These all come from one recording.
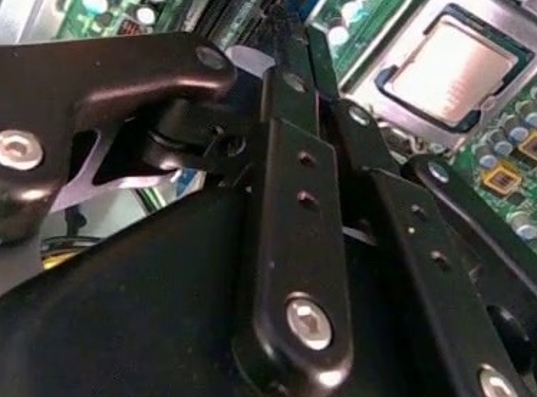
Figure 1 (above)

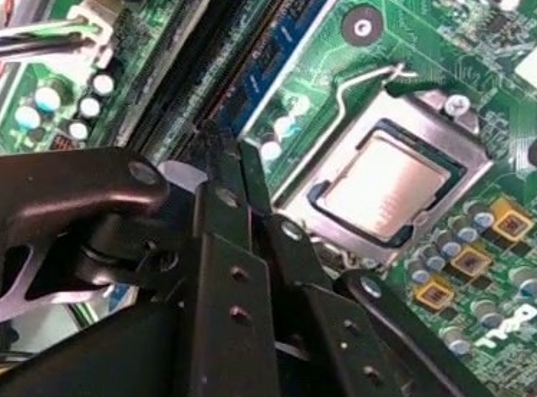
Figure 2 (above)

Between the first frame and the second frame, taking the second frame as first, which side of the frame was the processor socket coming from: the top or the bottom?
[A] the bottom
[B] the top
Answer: [A] the bottom
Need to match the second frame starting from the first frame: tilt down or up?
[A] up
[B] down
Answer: [A] up
